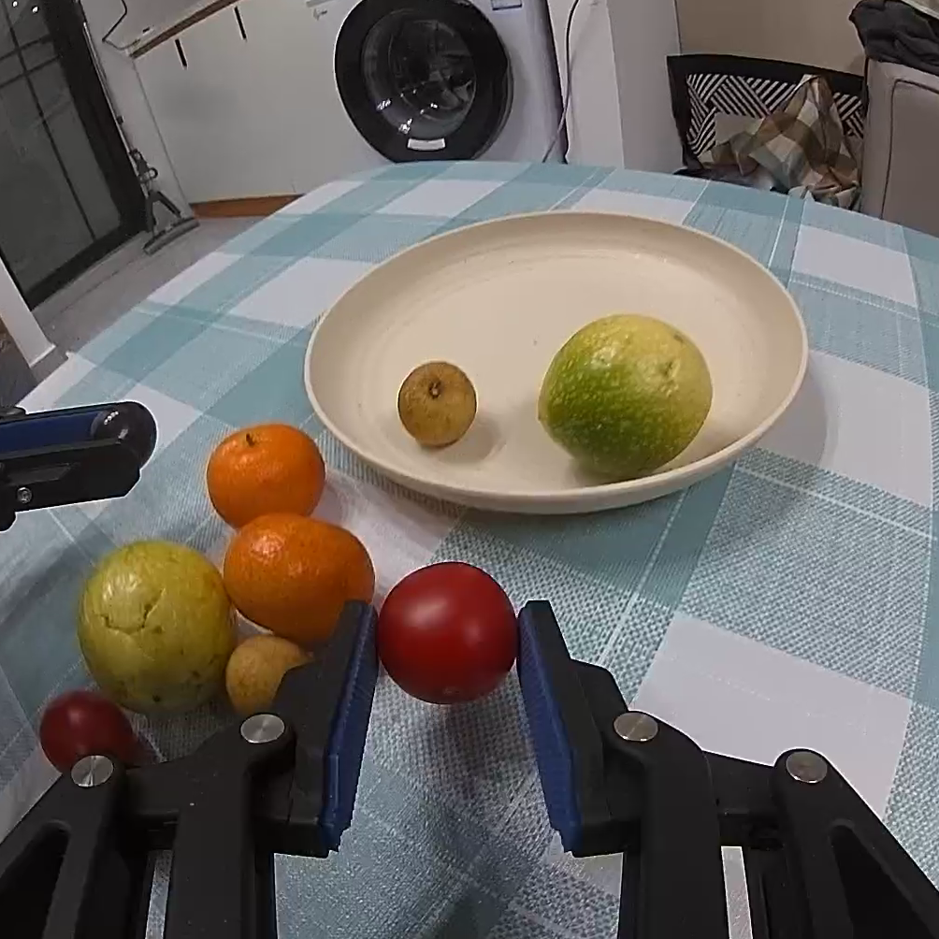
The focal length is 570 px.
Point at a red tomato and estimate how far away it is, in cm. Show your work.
Pixel: (447, 628)
Opposite edges: (447, 562), (447, 704)
Span in the image = 704 - 562 = 142 px
True span ≈ 2.8 cm
Depth = focal length · true span / span in the image = 570 · 2.8 / 142 = 11.2 cm
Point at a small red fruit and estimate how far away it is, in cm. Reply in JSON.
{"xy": [87, 727], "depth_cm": 11.7}
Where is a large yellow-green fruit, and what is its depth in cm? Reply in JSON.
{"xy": [157, 624], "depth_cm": 11.9}
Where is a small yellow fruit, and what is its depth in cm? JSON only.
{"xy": [265, 671], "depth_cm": 12.6}
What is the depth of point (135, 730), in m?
0.139
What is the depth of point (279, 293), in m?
0.313
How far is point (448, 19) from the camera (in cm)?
83.9
